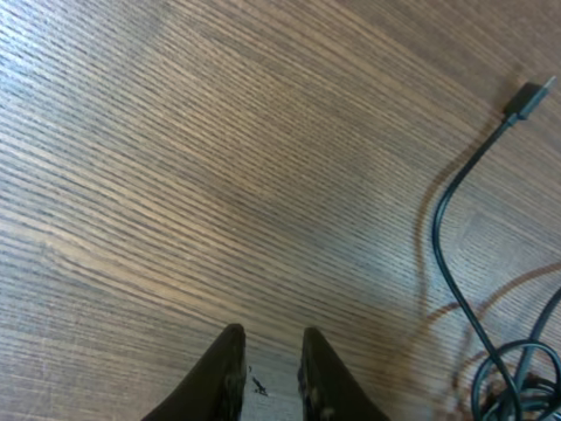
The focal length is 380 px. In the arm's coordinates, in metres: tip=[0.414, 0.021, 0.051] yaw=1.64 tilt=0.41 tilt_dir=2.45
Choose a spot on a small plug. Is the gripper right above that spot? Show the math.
Small plug: at (532, 92)
Going straight down, the gripper lands at: (230, 269)
Offset right in the image ≈ 0.142 m
Offset up in the image ≈ 0.077 m
Image right, in the arm's axes = (cos(yaw), sin(yaw)) = (cos(1.64), sin(1.64)) = (-0.069, 0.998)
Image up, in the arm's axes = (-sin(yaw), cos(yaw)) = (-0.998, -0.069)
Move = offset right × image right + offset up × image up = 0.142 × (-0.069, 0.998) + 0.077 × (-0.998, -0.069) = (-0.087, 0.136) m
New position = tip + move = (0.414, 0.021) + (-0.087, 0.136) = (0.327, 0.157) m
Length of the move = √((-0.087)² + 0.136²) = 0.161 m
Lined up (within 0.02 m)? 0.161 ≥ 0.02, so no
